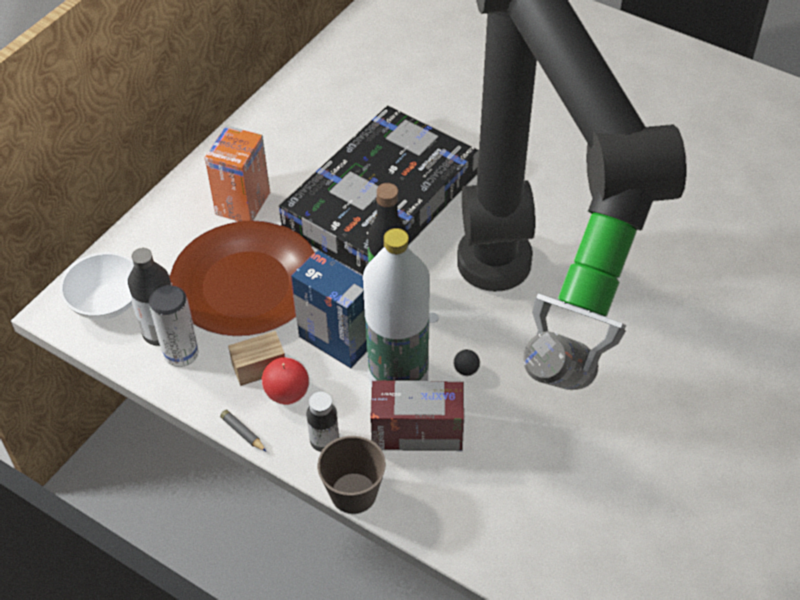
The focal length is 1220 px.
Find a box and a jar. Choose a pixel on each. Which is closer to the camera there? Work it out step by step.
Box: at (417, 415), depth ≈ 165.9 cm
Jar: at (558, 361), depth ≈ 141.0 cm
Comparison: 141.0 < 165.9
Answer: jar
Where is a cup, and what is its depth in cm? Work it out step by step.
Location: (352, 472)
Edges: (337, 438), (371, 506)
Size in pixels = √((371 - 337)² + (506 - 438)²) = 76 px
Actual size ≈ 10.2 cm
Depth = focal length · actual size / size in pixels = 1220 · 10.2 / 76 = 163.7 cm
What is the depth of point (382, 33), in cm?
229.6
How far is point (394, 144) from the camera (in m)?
2.024
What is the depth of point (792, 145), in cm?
209.7
